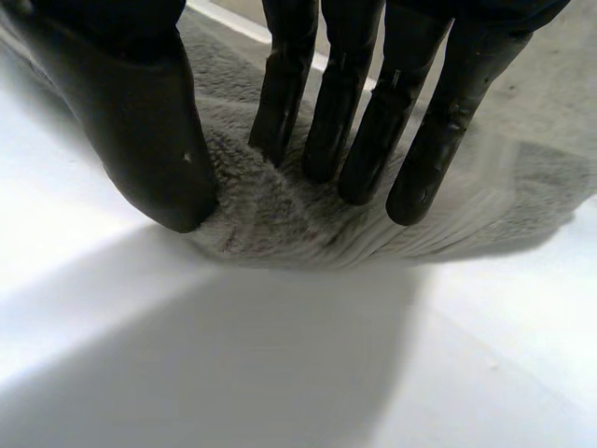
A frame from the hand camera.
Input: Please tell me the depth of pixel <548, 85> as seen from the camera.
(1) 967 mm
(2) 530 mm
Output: (2) 530 mm
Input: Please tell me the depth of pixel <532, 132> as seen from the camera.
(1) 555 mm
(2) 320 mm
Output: (1) 555 mm
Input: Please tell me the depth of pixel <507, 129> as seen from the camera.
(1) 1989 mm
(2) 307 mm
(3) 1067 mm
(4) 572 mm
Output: (4) 572 mm
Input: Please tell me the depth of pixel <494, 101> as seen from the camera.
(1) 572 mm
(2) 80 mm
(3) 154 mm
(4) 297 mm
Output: (1) 572 mm
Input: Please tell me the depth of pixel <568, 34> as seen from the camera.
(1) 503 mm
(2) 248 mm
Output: (1) 503 mm
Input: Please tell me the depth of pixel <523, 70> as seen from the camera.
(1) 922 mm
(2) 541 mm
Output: (2) 541 mm
